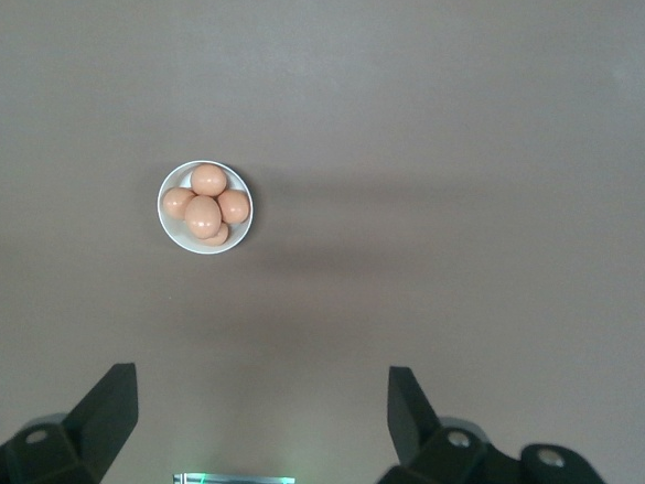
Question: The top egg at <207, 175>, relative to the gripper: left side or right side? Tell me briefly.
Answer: Should be left.

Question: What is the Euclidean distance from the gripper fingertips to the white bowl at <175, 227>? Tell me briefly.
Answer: I'd put it at 41.2 cm.

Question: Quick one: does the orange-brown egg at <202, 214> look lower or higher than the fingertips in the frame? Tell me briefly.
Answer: The orange-brown egg at <202, 214> is higher in the frame.

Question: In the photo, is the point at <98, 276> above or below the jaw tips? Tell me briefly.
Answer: The point at <98, 276> appears above the jaw tips in the photo.

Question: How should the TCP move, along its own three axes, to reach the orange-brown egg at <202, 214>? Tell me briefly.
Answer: Looks like 9.7 cm left, 2.7 cm up and 35.4 cm forward.

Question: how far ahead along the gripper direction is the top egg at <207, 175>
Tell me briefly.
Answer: I'd say 36.6 cm.

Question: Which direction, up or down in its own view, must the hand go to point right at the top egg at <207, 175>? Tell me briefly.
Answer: The answer is up.

